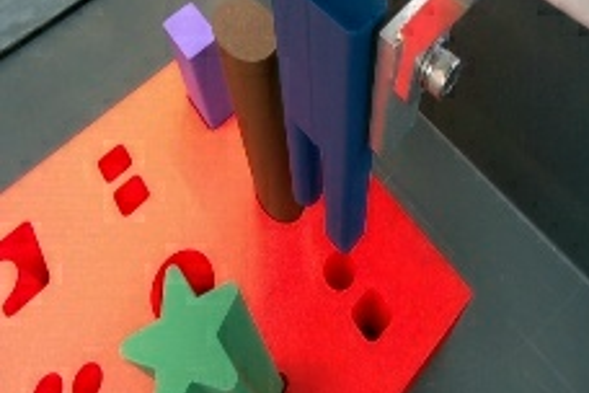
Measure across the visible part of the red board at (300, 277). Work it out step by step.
Real size ≈ 23.3 cm
Edges: (47, 277), (458, 277)
Apparent size = 458 - 47 = 411 px
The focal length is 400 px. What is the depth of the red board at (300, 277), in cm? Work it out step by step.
Distance = focal length · real size / apparent size = 400 · 23.3 / 411 = 22.7 cm
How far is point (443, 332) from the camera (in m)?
0.208
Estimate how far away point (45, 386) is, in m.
0.208
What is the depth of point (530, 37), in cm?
24.5
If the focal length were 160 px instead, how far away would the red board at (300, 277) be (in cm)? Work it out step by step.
Distance = focal length · real size / apparent size = 160 · 23.3 / 411 = 9.1 cm
